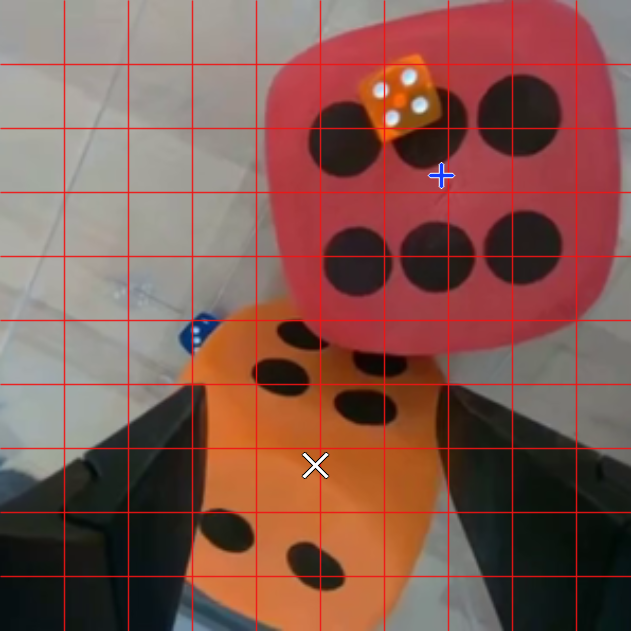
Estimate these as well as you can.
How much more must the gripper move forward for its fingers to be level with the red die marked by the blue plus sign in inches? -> 1.5 inches or so.
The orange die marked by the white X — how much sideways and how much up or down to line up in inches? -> Jog 0.1 inches to the left and 1.1 inches down.
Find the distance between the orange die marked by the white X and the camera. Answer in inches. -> It's roughly 5.5 inches from the lens.
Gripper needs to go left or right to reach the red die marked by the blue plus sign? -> Right, no doubt.
